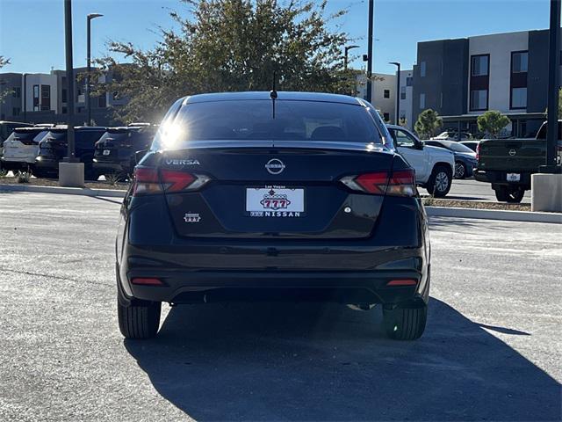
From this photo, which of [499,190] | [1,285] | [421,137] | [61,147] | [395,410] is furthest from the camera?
[421,137]

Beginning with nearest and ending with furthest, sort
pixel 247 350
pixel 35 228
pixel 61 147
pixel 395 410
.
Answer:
pixel 395 410
pixel 247 350
pixel 35 228
pixel 61 147

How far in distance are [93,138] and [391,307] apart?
2170cm

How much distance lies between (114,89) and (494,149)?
9.97 meters

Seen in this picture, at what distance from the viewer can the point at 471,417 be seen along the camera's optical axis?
4.08 meters

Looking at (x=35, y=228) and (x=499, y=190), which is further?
(x=499, y=190)

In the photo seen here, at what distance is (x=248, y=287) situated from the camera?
4.77m

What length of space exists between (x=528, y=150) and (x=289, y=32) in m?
6.76

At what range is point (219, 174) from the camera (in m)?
4.82

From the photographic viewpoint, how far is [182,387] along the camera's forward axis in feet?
14.8

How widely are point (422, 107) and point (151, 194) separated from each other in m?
71.1

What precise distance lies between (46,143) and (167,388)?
22.0 metres

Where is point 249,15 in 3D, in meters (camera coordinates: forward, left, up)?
(20.19, 0.75, 4.70)

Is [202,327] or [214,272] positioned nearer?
[214,272]

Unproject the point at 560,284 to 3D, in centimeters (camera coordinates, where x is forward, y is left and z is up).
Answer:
(772, -257, -67)

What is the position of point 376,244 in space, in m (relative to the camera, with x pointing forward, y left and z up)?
(4.81, -0.55, -0.19)

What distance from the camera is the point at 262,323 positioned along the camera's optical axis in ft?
19.9

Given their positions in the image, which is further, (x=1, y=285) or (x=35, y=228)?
(x=35, y=228)

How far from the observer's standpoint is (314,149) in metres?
4.92

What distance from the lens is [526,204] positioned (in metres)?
16.8

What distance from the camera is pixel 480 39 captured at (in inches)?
2704

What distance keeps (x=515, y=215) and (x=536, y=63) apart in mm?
53945

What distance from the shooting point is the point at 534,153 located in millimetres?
16953
